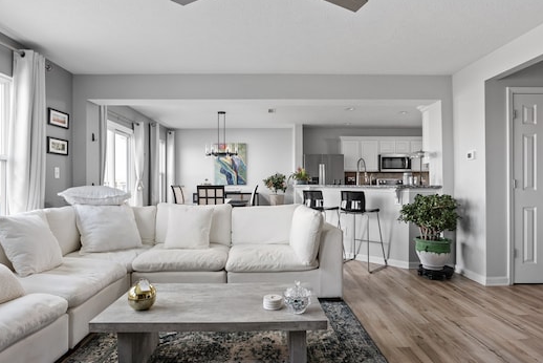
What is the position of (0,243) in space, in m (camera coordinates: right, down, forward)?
(-1.97, 0.45, 2.42)

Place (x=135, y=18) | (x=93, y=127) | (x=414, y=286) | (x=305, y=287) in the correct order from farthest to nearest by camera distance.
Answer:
(x=93, y=127)
(x=414, y=286)
(x=135, y=18)
(x=305, y=287)

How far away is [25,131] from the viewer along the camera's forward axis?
3233mm

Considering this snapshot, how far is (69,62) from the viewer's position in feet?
12.6

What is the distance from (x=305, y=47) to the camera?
3.51 metres

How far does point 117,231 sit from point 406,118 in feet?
21.1

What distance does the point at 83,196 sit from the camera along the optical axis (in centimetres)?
341

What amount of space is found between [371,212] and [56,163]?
13.2 ft

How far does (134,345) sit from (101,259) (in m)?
1.39

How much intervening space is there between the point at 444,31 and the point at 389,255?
2.84m

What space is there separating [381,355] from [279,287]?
0.76m

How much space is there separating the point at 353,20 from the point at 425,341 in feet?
8.35

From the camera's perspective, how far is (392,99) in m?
4.43

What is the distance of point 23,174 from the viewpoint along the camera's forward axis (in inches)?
127

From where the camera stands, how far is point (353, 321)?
2734 millimetres

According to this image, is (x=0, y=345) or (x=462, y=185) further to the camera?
(x=462, y=185)

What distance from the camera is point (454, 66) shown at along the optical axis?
13.6 ft

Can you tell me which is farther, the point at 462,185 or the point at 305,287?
the point at 462,185

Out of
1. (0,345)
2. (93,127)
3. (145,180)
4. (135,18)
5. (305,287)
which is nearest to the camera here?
(0,345)

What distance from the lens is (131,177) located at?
255 inches

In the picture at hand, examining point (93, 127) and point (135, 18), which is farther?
point (93, 127)

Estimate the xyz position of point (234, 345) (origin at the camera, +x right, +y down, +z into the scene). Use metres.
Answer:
(-0.25, 1.10, 2.29)

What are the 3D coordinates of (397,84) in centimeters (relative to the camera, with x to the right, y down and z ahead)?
(159, -123, 442)
